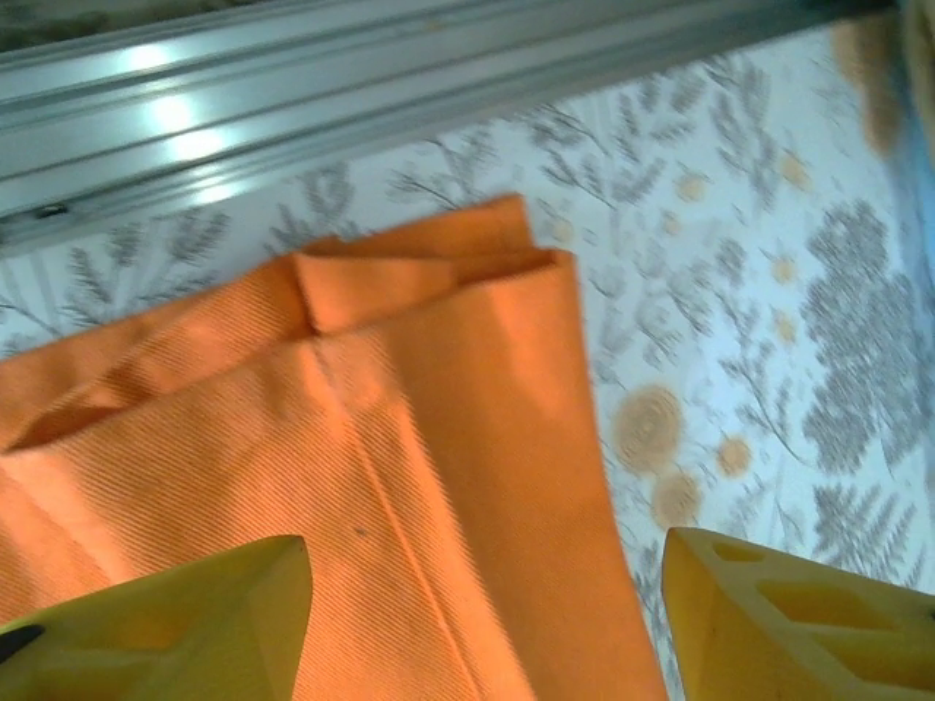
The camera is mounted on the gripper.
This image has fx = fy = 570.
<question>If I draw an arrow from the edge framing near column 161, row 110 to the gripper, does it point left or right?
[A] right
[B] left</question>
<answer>[A] right</answer>
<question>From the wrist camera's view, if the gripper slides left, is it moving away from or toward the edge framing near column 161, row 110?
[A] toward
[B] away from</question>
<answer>[A] toward</answer>
